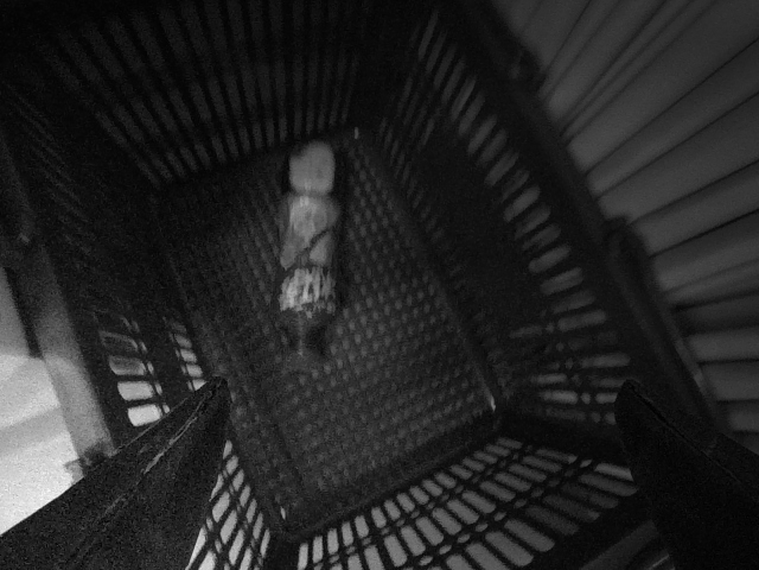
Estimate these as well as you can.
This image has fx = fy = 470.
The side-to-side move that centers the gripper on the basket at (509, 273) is 9.8 cm right.
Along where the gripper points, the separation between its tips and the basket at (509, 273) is 27.1 cm.
